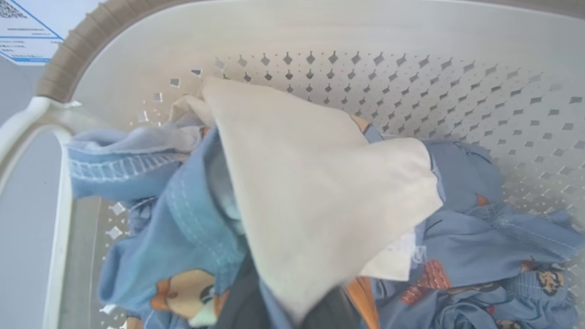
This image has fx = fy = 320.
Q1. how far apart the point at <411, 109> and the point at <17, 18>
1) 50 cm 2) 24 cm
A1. 2

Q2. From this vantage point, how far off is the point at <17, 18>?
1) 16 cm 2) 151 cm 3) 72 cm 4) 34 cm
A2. 1

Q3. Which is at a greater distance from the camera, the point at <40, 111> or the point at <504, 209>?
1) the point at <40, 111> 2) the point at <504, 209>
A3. 2

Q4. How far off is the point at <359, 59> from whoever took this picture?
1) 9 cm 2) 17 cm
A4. 2

